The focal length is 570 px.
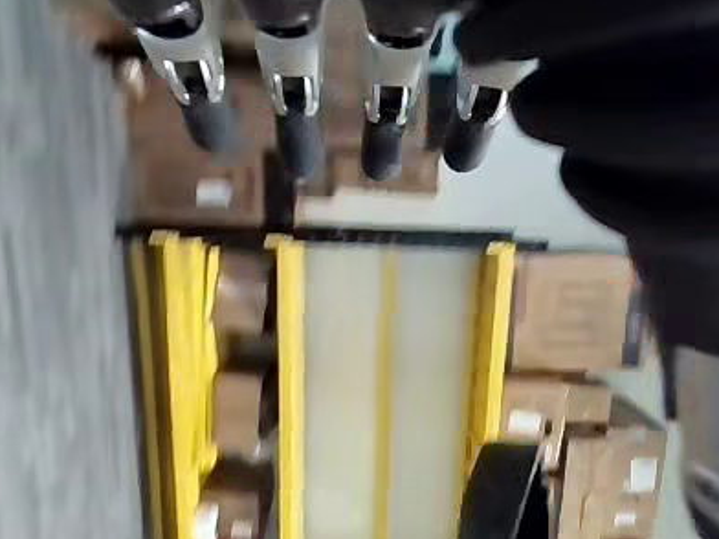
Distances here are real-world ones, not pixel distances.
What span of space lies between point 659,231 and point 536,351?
172.6 cm

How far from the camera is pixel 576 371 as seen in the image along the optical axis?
1753mm

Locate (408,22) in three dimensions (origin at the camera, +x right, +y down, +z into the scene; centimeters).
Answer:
(1.2, -5.8, 14.1)

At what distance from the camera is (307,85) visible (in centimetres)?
17.8

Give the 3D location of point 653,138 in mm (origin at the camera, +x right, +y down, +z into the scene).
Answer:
(47, -21, 94)

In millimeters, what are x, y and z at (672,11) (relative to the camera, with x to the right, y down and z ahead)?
(40, -33, 77)

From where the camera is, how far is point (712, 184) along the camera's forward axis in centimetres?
9.9

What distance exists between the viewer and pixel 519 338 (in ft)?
5.71

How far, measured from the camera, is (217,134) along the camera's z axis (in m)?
0.19

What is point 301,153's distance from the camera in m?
0.21

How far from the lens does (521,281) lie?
171.6 cm

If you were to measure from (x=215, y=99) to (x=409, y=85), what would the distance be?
0.190ft

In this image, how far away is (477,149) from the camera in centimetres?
20.4

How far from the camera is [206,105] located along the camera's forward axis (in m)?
0.17
